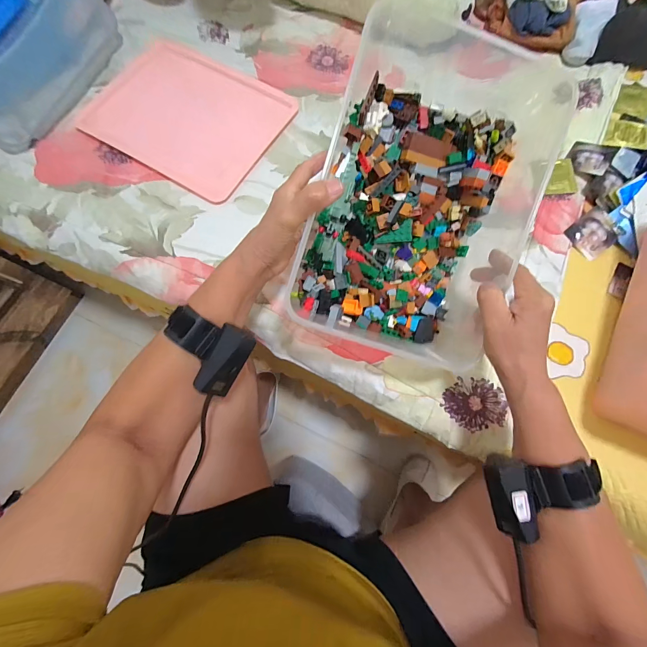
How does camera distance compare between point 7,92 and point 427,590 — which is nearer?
point 427,590

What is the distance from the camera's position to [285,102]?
0.540 meters

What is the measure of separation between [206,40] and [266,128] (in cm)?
23.2

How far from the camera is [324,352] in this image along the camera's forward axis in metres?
0.432

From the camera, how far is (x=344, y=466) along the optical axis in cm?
83.2

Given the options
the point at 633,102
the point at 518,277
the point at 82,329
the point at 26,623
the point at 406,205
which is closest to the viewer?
the point at 26,623

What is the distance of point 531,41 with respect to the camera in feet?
1.782

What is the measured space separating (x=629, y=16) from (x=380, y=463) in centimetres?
101.3

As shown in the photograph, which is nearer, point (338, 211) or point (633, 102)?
point (338, 211)

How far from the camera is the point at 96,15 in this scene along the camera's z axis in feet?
1.752

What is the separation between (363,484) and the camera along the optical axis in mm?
810

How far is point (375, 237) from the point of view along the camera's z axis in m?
0.409

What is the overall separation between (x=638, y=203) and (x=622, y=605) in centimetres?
49.4

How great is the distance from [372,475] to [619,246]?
0.691 meters

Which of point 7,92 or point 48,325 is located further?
point 48,325

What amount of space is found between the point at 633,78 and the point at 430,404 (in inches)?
26.84

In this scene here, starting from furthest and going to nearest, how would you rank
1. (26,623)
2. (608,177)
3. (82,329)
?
(82,329), (608,177), (26,623)

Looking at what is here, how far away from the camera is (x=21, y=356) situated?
0.809m

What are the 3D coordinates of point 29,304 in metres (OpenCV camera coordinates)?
(-0.715, -0.046, 0.768)

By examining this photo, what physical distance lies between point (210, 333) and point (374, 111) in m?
0.321

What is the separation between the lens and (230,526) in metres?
0.489

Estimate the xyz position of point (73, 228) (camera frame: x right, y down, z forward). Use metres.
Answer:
(-0.379, -0.145, 0.479)

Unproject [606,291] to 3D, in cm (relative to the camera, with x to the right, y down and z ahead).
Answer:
(41.0, -4.7, 45.7)
